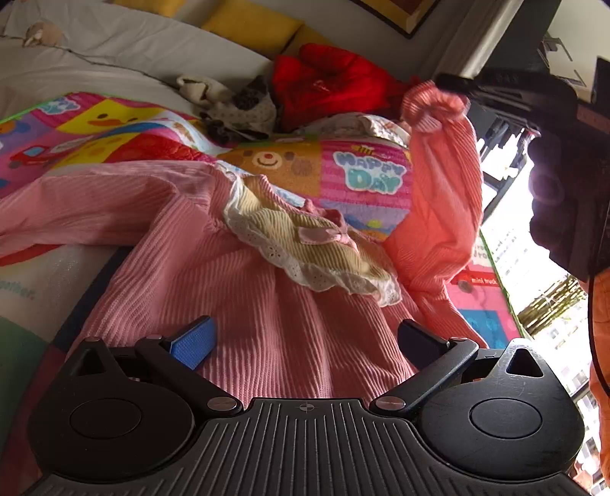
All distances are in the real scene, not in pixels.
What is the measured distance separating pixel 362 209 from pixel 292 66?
81.1cm

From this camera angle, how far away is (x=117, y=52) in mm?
799

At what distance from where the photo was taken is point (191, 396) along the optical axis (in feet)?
0.207

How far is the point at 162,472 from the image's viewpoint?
36mm

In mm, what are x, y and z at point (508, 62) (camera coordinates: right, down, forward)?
(930, -865, 828)

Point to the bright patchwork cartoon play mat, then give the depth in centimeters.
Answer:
[366,171], 52.3 centimeters

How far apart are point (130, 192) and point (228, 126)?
1.868ft

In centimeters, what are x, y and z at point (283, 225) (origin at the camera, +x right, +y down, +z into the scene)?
(-2.0, -2.4, 26.6)

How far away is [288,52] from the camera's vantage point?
1048 mm

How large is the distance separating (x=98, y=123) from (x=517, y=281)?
120.34 inches

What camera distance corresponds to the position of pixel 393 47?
1.108m

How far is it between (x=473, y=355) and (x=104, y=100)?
812mm

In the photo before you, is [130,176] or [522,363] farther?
[130,176]

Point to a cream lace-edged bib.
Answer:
(277, 225)

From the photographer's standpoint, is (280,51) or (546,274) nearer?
(280,51)

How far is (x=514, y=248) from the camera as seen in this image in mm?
2299

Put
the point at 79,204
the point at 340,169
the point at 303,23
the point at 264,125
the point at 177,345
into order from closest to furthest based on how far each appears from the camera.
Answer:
the point at 177,345 < the point at 79,204 < the point at 340,169 < the point at 264,125 < the point at 303,23

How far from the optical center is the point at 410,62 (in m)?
1.146

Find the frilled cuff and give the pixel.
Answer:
(433, 104)

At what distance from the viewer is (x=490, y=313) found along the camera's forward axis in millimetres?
380
